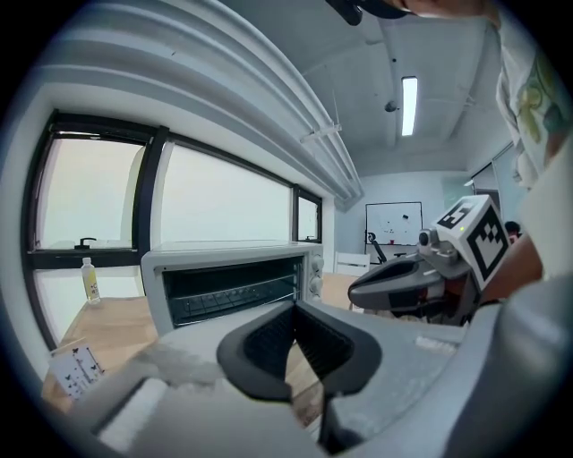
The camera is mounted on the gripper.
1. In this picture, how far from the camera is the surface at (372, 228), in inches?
101.7 in
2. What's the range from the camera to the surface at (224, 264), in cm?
21.9 cm
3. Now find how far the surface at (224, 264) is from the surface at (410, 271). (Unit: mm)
282 mm
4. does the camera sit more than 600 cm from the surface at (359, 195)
no
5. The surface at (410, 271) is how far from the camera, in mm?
136 mm
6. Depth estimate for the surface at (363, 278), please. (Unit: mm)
164 mm
